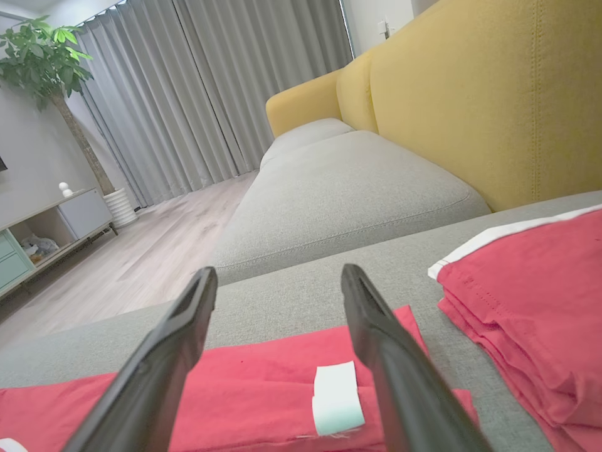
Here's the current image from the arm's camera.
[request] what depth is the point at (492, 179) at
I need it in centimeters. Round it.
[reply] Around 57 centimetres
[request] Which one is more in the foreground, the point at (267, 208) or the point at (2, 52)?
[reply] The point at (267, 208)
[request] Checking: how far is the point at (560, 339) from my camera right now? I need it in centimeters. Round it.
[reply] Around 18 centimetres
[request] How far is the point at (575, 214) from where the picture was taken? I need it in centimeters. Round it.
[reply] Around 24 centimetres
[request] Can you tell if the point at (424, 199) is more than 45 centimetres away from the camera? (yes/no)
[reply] Yes
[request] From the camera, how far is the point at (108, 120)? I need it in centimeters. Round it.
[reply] Around 348 centimetres
